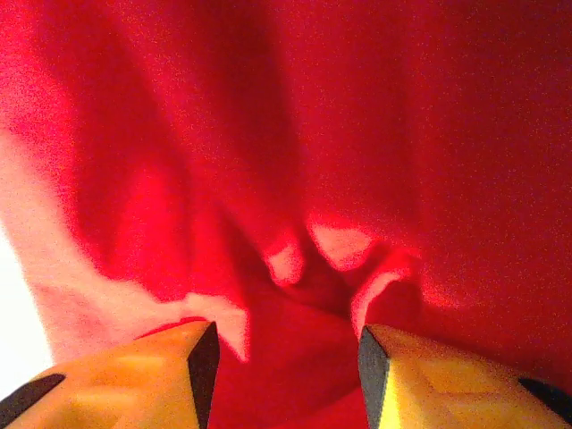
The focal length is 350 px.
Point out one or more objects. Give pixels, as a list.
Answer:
- cloth (357, 134)

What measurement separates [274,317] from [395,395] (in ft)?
0.18

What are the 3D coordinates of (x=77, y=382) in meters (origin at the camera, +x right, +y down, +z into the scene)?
(-0.037, 0.030, 0.062)

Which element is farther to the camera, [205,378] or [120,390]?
[205,378]

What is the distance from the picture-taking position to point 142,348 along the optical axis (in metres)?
0.07

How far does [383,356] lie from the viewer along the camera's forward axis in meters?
0.07

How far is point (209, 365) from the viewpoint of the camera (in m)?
0.09

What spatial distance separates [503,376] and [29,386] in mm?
86

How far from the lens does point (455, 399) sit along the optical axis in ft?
0.19

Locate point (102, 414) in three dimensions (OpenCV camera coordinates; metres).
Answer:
(-0.032, 0.035, 0.060)

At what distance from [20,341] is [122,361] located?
124mm

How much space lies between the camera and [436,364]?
0.07 metres

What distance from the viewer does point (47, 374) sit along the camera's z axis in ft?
0.21

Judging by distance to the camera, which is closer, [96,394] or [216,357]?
[96,394]

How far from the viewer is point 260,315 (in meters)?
0.12

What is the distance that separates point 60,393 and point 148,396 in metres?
0.01

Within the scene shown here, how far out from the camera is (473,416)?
0.06 m
